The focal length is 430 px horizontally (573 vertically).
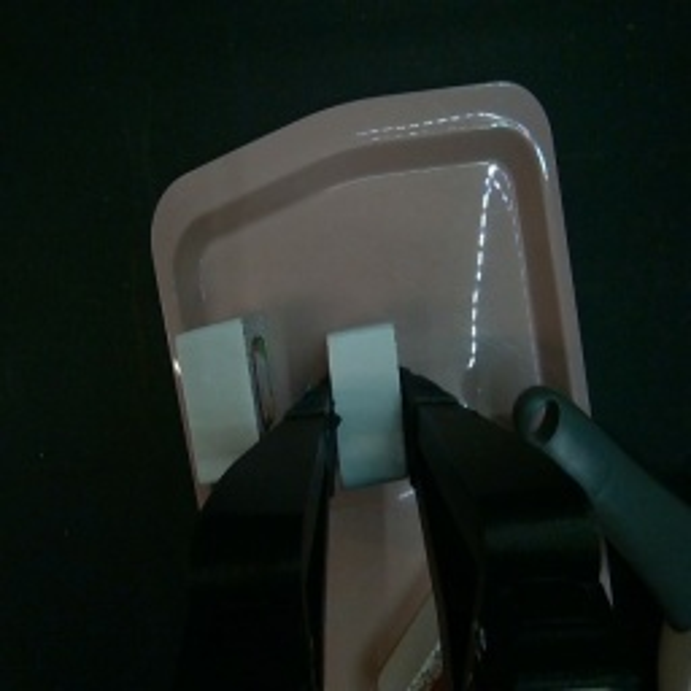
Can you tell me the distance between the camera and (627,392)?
6.76 inches

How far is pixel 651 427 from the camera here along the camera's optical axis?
0.563 feet

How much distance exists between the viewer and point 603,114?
168 millimetres

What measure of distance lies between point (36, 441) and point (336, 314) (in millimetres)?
135

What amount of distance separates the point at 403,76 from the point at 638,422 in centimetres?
14.2

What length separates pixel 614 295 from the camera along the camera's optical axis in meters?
0.171

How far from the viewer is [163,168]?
0.172m

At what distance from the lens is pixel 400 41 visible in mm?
168

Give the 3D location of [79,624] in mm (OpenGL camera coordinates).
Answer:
(-116, -91, -183)

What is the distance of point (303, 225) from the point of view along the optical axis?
0.564ft

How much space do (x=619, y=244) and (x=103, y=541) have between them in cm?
23.5

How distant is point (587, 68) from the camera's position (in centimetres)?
16.7

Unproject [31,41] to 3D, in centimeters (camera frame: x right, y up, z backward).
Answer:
(-12.7, 9.3, -17.0)

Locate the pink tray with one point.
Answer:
[408,206]

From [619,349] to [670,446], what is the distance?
0.037 meters
